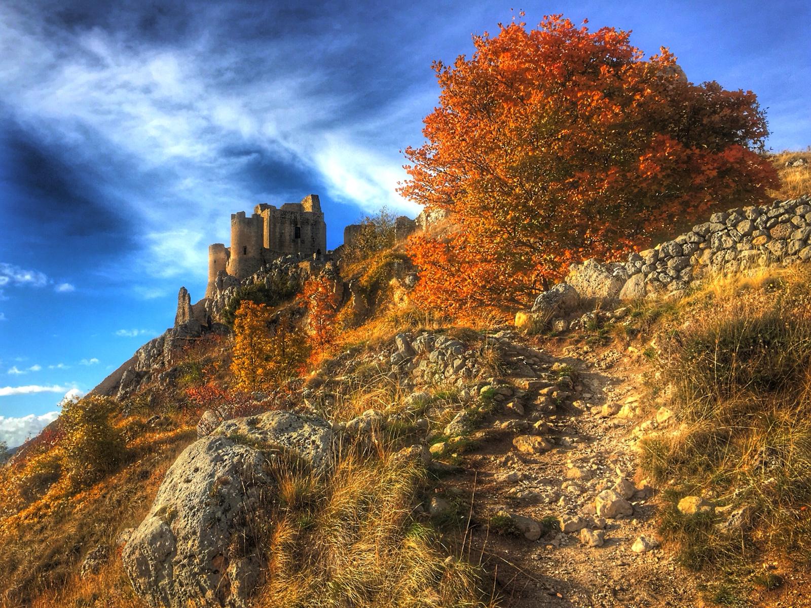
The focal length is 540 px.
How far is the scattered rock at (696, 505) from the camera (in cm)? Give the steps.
Edges: (677, 506), (712, 506)
Real span ≈ 31.8 cm
Span in the image = 712 − 677 = 35 px
Depth = focal length × real span ÷ span in the image = 540 × 31.8 ÷ 35 = 490.6 cm
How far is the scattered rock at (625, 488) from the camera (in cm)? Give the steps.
Edges: (616, 482), (634, 495)
Real span ≈ 22.8 cm
Span in the image = √((634 − 616)² + (495 − 482)²) = 22 px
Depth = focal length × real span ÷ span in the image = 540 × 22.8 ÷ 22 = 559.6 cm
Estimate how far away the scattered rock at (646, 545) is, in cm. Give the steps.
Edges: (631, 550), (658, 542)
Real span ≈ 23.9 cm
Span in the image = √((658 − 631)² + (550 − 542)²) = 28 px
Depth = focal length × real span ÷ span in the image = 540 × 23.9 ÷ 28 = 460.9 cm
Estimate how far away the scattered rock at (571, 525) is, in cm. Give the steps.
Edges: (559, 523), (587, 523)
Real span ≈ 26.5 cm
Span in the image = 587 − 559 = 28 px
Depth = focal length × real span ÷ span in the image = 540 × 26.5 ÷ 28 = 511.1 cm
